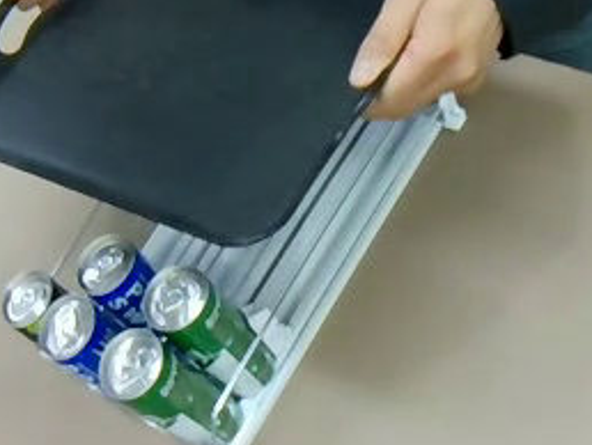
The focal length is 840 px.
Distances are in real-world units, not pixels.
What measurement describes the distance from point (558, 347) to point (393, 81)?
0.269 metres

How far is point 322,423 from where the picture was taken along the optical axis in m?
0.690

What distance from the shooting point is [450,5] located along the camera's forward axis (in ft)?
1.527

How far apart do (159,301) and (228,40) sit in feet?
0.603

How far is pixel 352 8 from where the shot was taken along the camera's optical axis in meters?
0.545

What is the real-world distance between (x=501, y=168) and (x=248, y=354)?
27.7 centimetres

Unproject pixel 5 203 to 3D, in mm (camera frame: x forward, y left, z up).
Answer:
(990, 358, 27)

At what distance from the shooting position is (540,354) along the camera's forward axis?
61.8 cm

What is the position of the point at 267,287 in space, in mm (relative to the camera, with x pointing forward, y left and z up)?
(686, 24, -53)

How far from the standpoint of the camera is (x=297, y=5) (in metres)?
0.566

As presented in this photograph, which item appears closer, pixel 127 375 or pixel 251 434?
pixel 127 375

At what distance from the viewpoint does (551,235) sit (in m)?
0.662

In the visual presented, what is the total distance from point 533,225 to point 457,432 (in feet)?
0.608

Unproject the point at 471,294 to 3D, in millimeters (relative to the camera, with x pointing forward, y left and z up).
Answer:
(672, -142, -59)

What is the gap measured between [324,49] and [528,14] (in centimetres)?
13.0

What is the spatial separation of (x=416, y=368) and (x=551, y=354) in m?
0.113

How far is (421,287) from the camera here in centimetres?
70.1

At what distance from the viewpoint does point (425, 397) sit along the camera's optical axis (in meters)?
0.649

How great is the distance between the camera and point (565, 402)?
0.588 metres
